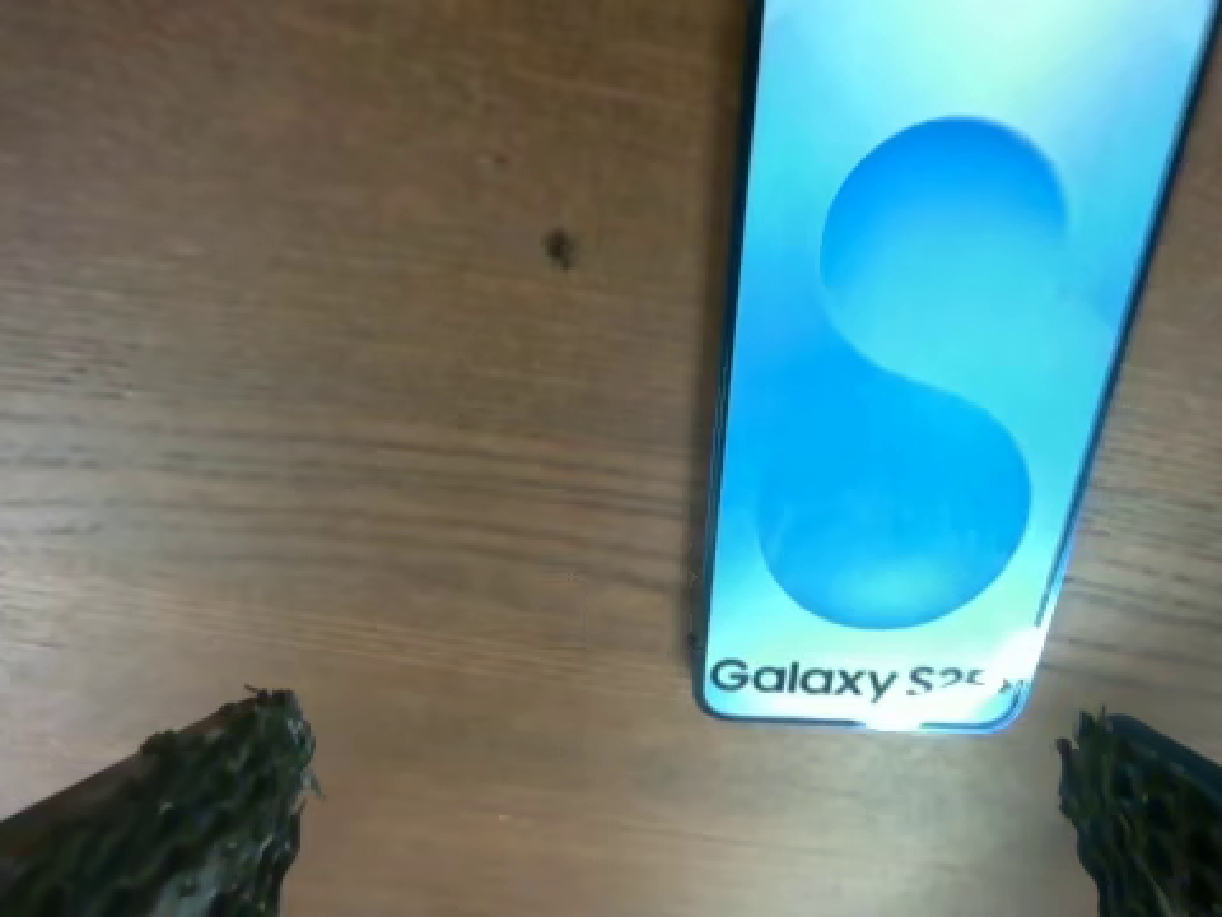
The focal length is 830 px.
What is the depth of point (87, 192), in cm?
14.7
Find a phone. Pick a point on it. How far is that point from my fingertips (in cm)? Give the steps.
Where the fingertips would meet: pixel (695, 753), depth ≈ 9.5 cm
Phone: pixel (933, 383), depth ≈ 15.8 cm
Forward = object depth - fingertip depth = 15.8 - 9.5 = 6.3 cm
Right of the fingertips ≈ 4.5 cm
Down from the fingertips ≈ -4.9 cm
Distance = √(forward² + right² + down²) = √(6.3² + 4.5² + (-4.9)²) = 9.2 cm
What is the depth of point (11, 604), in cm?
18.1
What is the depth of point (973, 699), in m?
0.190
